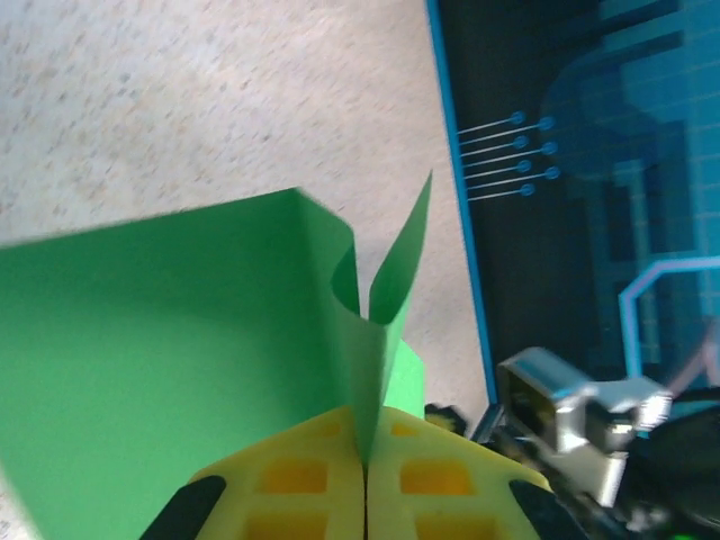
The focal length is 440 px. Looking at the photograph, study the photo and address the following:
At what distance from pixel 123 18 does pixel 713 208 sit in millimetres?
685

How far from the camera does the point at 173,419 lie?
15.4 centimetres

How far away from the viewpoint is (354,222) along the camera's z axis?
42.5cm

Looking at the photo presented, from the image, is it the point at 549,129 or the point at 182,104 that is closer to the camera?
the point at 182,104

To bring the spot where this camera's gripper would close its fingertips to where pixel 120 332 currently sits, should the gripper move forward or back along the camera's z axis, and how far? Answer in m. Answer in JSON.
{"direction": "forward", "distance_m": 0.062}

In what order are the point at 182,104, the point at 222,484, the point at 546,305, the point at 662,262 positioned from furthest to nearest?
the point at 546,305, the point at 662,262, the point at 182,104, the point at 222,484

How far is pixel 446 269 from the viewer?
0.611 metres

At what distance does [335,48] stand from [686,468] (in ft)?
1.387

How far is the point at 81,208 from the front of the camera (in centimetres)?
21.6

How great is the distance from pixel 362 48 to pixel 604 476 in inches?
17.25

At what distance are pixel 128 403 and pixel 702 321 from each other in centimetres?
71.8

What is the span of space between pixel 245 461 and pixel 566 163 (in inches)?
27.41

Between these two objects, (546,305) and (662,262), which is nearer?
(662,262)

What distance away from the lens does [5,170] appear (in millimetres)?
191

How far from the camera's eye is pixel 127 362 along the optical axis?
153 millimetres

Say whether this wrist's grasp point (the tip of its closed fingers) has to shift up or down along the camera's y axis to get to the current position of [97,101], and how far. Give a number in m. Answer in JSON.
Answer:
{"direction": "up", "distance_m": 0.122}

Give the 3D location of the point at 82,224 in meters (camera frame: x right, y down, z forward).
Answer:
(-0.138, -0.022, 0.216)

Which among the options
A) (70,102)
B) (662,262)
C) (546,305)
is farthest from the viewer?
(546,305)

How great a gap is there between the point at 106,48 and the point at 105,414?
19.4 cm

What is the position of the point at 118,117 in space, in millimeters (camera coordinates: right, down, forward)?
(-131, -83, 236)

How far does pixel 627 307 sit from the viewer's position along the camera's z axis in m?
0.647

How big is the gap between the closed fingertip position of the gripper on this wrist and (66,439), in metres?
0.117

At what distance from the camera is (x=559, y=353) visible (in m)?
0.712

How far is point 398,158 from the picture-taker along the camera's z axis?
20.27 inches

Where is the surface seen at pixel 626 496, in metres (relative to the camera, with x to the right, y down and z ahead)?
(0.154, 0.132, 0.251)

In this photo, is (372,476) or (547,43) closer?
(372,476)

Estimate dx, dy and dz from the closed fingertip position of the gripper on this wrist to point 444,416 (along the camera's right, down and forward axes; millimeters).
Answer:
(53, 60, 187)
